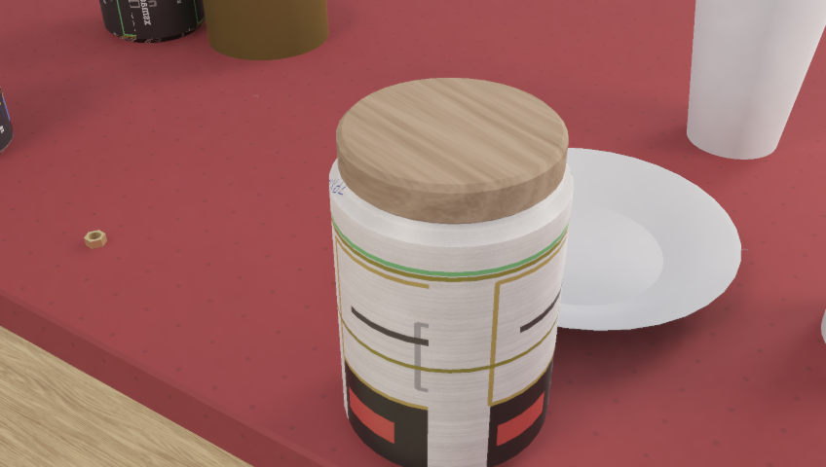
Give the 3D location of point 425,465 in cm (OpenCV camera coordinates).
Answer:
(0.5, 9.0, 34.5)

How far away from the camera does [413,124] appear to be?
0.308m

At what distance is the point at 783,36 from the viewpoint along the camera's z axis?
495mm

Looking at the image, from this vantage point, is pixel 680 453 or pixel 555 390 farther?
pixel 555 390

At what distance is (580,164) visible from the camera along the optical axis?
0.517m

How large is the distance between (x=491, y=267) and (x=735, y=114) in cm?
30.5

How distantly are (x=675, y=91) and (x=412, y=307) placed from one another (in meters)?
0.395

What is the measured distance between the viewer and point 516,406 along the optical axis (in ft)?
1.103

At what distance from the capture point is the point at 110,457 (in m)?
1.282

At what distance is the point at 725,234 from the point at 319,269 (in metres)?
0.208

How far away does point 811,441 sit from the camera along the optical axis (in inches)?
14.45

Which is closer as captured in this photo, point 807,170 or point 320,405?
point 320,405

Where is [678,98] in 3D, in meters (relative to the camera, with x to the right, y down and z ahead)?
(0.183, -0.093, 0.618)

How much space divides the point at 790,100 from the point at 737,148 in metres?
0.040

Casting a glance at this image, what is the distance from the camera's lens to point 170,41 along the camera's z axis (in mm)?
703

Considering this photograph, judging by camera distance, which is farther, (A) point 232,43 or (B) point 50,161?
(A) point 232,43

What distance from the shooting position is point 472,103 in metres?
0.320
